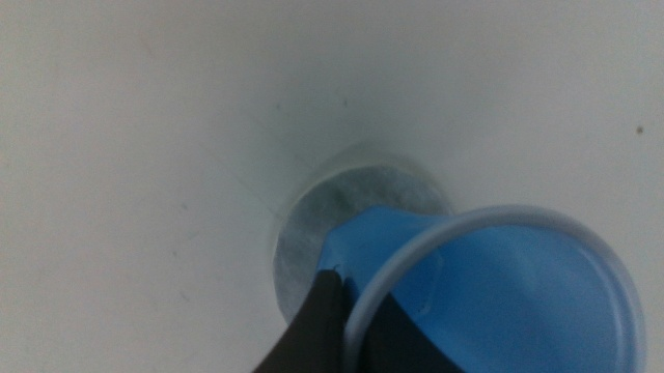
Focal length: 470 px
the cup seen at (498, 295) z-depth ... 0.185 meters
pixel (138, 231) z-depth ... 0.196 meters
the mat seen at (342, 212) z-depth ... 0.208 meters
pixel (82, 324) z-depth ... 0.192 meters
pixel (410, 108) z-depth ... 0.215 meters
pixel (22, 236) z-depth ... 0.188 meters
